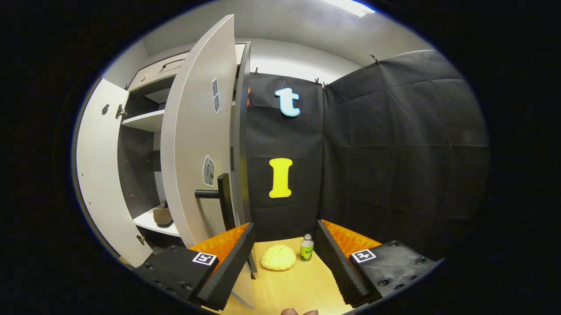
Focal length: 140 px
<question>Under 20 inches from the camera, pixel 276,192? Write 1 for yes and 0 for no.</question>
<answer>0</answer>
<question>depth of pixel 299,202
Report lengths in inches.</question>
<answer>Measured from the camera, pixel 299,202 is 43.8 inches away.</answer>
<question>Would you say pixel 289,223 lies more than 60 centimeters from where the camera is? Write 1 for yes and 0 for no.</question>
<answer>1</answer>
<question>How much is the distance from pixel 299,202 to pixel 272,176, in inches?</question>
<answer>Pixel 272,176 lies at a distance from pixel 299,202 of about 13.7 inches.</answer>
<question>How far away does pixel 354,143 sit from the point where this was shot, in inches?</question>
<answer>Pixel 354,143 has a depth from the camera of 33.0 inches.</answer>
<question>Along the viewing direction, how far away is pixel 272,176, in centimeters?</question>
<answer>Pixel 272,176 sits 103.3 centimeters from the camera.</answer>
